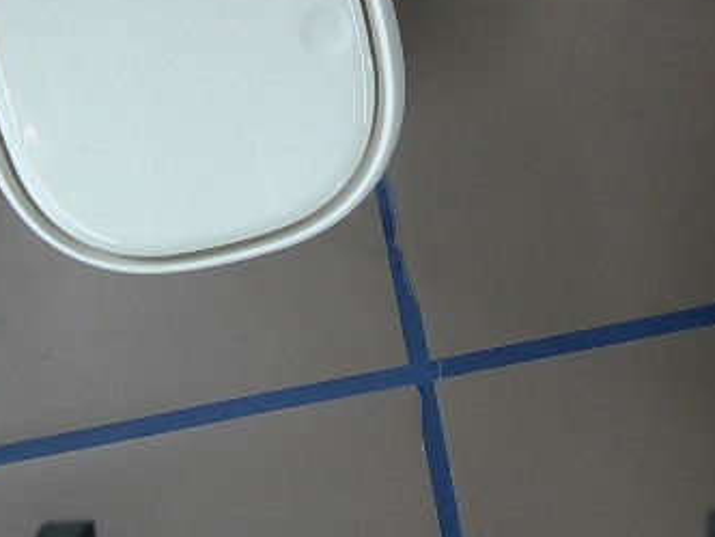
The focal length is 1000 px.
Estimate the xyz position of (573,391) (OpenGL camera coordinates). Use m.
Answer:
(0.102, -0.057, -0.483)

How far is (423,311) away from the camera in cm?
46.5

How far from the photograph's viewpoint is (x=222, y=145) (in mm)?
294

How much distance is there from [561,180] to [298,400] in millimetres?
159

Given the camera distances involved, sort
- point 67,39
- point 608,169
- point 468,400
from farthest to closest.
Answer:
1. point 468,400
2. point 608,169
3. point 67,39

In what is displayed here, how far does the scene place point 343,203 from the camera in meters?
0.303

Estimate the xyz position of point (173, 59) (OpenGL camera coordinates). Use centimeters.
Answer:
(-5.4, 6.1, -28.5)

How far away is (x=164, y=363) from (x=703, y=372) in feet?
0.832

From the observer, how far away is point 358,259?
45.5cm

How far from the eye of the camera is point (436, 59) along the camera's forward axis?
1.395 ft

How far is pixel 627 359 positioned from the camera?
47.8 cm

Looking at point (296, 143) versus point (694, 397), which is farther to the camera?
point (694, 397)

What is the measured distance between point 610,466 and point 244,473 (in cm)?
17.7

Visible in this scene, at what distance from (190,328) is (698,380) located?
9.49 inches

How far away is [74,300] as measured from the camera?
1.492 ft

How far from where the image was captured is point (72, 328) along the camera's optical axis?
1.507 feet

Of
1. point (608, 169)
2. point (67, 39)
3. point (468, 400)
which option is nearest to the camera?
point (67, 39)

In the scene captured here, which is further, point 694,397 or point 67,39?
point 694,397

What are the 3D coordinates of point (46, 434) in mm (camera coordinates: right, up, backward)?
(-147, -78, -477)

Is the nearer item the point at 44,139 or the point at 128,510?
the point at 44,139

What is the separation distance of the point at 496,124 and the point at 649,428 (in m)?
0.169

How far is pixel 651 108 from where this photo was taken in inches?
17.22

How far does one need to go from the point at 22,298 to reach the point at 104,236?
0.170m
